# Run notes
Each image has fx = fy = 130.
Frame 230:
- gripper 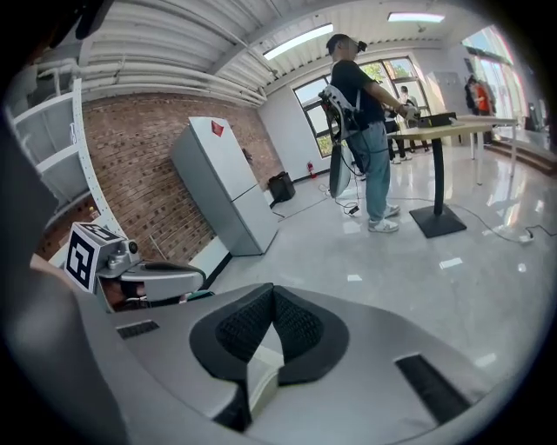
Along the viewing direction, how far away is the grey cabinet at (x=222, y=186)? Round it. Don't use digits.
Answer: One hundred seven centimetres.
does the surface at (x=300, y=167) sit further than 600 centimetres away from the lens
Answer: No.
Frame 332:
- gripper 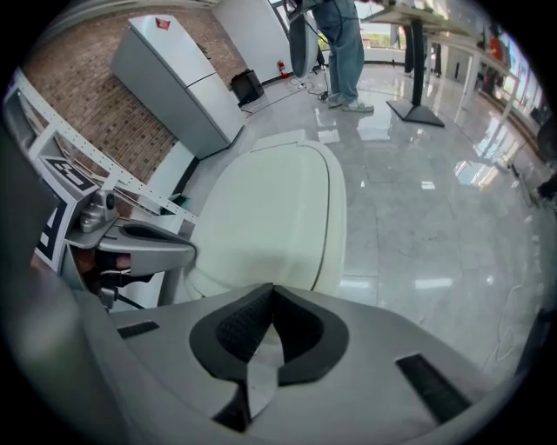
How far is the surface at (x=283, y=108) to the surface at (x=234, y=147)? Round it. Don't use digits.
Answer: Seventy-one centimetres.
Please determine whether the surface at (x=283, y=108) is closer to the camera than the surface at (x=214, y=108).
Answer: No.
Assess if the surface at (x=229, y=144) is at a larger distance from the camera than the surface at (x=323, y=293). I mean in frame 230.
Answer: Yes.
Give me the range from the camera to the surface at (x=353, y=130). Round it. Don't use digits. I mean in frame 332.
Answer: Sixty-eight centimetres.
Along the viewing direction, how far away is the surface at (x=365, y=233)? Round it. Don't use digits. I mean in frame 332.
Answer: Forty-four centimetres.
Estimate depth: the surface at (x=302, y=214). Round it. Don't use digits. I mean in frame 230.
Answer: One hundred eighty-five centimetres.
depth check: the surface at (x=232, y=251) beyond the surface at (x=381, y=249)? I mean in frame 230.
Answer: Yes.
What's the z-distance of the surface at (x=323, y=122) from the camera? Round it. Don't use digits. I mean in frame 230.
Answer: Two hundred ninety-one centimetres.
